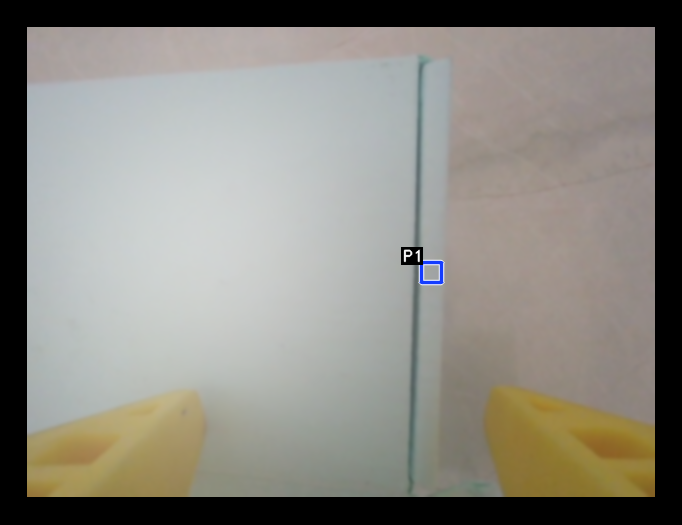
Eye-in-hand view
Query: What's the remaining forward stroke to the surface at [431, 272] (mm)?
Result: Approximately 8 mm.
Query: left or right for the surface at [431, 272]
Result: Right.
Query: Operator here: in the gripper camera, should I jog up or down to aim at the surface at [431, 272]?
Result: Up.
